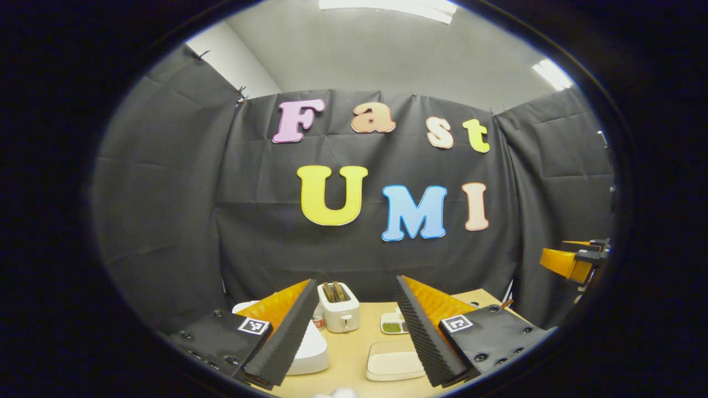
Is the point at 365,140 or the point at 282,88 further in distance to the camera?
the point at 282,88

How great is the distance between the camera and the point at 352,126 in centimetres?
83.0

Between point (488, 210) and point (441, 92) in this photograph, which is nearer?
point (488, 210)

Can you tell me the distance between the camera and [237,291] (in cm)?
72.2

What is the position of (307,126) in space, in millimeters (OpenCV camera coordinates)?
(-243, -438, 822)

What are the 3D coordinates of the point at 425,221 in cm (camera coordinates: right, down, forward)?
(33.5, 11.0, 78.8)

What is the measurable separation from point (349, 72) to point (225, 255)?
2.61 m

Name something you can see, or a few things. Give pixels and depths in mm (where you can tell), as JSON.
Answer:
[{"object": "closed white rice cooker", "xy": [310, 351]}, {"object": "white toaster", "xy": [340, 309], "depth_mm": 497}]

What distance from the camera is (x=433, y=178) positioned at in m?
0.80

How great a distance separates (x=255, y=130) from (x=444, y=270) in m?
1.34

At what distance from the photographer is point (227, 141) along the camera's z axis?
78.1cm

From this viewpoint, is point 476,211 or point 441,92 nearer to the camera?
point 476,211

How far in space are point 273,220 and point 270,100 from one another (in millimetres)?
836

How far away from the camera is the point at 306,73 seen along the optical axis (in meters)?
1.81

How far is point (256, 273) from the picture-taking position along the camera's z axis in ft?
2.42

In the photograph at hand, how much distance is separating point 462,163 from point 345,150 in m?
0.62

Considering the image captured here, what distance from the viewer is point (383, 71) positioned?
1686 mm

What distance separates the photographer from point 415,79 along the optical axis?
5.588 feet
